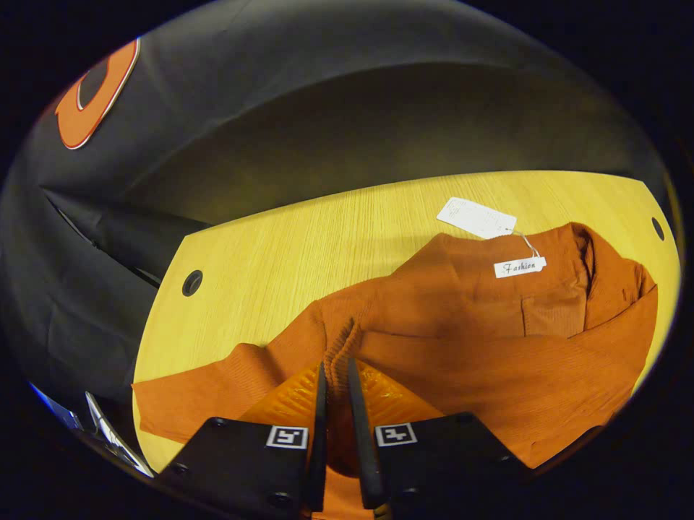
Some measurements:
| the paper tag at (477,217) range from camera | 22.0cm |
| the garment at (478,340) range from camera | 14.4cm |
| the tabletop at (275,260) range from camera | 27.8cm |
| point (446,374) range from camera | 13.4cm |
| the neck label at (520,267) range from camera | 16.3cm |
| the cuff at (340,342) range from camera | 16.1cm |
